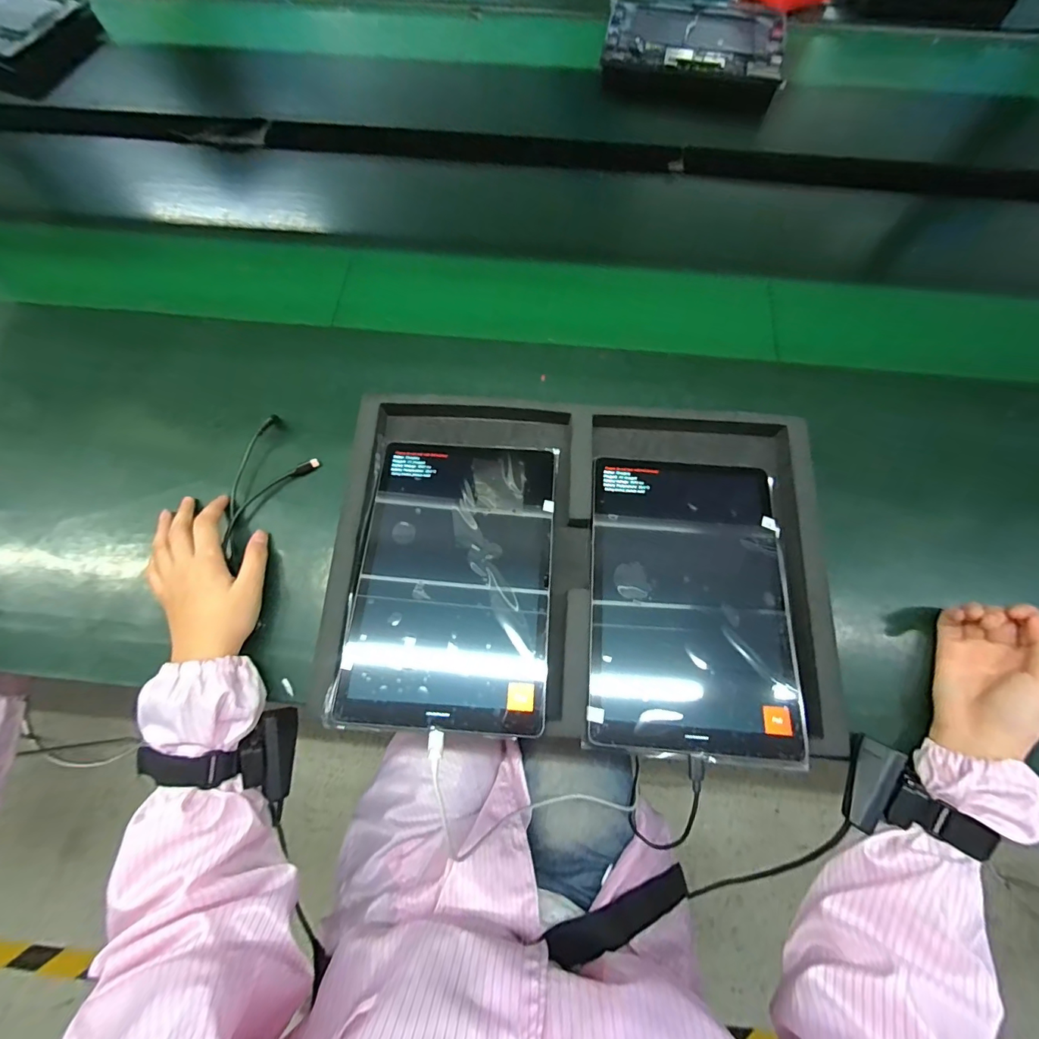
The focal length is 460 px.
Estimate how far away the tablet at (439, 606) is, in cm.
41.0
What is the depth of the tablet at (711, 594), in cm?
40.5
